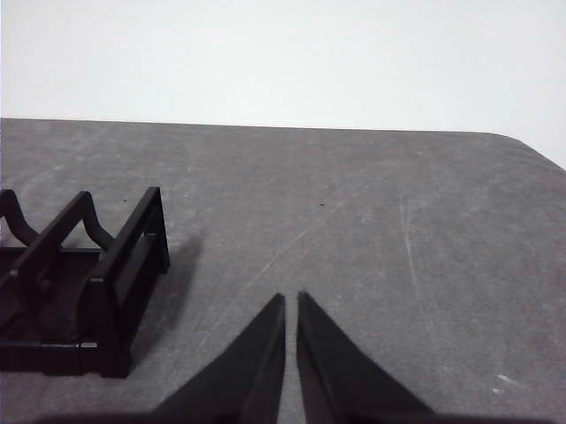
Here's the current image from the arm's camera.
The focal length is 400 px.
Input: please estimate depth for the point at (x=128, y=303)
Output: Looks like 26.2 cm.
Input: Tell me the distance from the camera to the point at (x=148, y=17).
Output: Around 62.6 cm.
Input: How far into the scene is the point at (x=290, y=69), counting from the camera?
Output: The point at (x=290, y=69) sits about 66.5 cm away.
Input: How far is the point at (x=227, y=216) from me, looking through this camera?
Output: 43.5 cm from the camera.
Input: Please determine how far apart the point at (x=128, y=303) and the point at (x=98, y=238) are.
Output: I'd say 8.4 cm.
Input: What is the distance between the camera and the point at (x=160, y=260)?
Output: Roughly 33.5 cm.
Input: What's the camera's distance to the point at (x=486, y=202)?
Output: It's roughly 49.1 cm from the lens.
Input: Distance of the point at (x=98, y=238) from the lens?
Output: Looks like 32.0 cm.
